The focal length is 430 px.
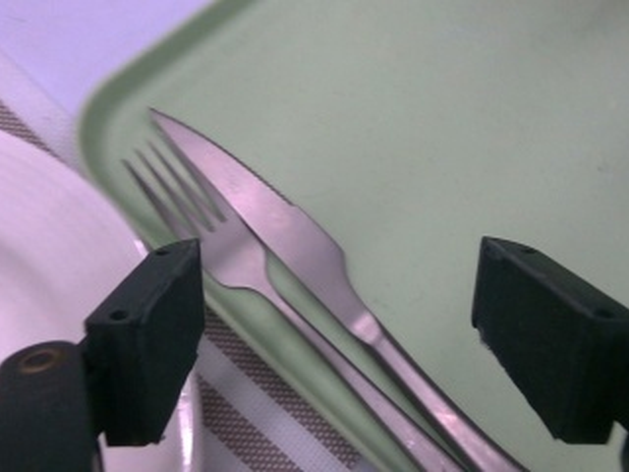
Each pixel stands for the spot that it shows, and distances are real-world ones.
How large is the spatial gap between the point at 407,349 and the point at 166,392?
0.110 m

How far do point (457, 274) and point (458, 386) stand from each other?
4.4 centimetres

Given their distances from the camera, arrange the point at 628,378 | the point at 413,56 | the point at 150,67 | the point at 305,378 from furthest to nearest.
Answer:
the point at 413,56 > the point at 150,67 > the point at 305,378 > the point at 628,378

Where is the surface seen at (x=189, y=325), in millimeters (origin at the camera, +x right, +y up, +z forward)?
(-26, -19, 89)

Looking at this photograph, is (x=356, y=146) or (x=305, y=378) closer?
(x=305, y=378)

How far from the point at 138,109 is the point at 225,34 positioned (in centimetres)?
5.3

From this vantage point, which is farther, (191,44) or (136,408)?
(191,44)

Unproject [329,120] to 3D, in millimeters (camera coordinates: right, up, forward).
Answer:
(6, 51, 188)

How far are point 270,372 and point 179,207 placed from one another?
2.87 inches

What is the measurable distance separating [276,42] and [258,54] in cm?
1.1

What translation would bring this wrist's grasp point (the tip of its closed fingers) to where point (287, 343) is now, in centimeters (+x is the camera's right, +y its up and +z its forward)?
(-1.7, -3.2, 4.4)

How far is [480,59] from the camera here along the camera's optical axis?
0.209 meters

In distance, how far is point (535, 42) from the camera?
217 millimetres

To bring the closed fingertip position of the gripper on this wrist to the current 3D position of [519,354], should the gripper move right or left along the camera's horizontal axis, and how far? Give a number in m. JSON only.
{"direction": "right", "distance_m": 0.034}

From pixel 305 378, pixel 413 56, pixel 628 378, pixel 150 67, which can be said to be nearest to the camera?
pixel 628 378

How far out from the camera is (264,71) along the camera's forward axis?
0.191 m

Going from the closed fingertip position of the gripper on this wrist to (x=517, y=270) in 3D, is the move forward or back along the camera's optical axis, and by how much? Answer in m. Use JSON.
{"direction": "back", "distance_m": 0.027}

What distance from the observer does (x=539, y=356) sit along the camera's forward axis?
0.263 feet

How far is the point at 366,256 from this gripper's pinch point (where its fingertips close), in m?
0.061

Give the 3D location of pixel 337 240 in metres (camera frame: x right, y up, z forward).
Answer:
(0.009, -0.002, 0.174)

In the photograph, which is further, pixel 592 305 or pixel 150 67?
pixel 150 67

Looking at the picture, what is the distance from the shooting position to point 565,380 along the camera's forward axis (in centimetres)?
7.3

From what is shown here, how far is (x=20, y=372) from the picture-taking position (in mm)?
61

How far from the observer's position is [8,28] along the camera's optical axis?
7.27 inches

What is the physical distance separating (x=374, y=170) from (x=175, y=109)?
0.291 ft

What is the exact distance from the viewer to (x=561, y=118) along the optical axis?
0.206 meters

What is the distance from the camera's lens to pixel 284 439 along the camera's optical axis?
15.3 cm
